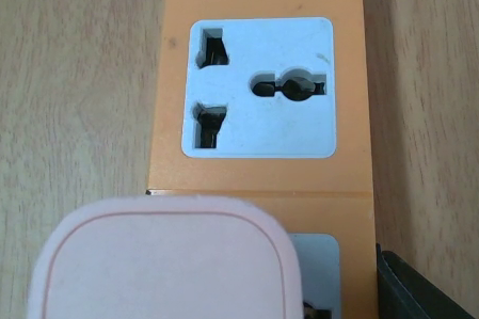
Suppose the white universal outlet is moved to where the pink plug now sits. Which way does it go in the image, left or right?

Left.

Lowering the maximum range of a depth filter until one of the white universal outlet or the pink plug is dropped, which goes first?

The white universal outlet.

If you cut the picture in two and binned the half without the pink plug, which half, left or right, did you bin?

Right.

If y grows downward from the top of the photo, does the pink plug have a smaller y than the white universal outlet?

No.

Would the pink plug need a longer hook than the white universal outlet to pull it in to the camera?

No.

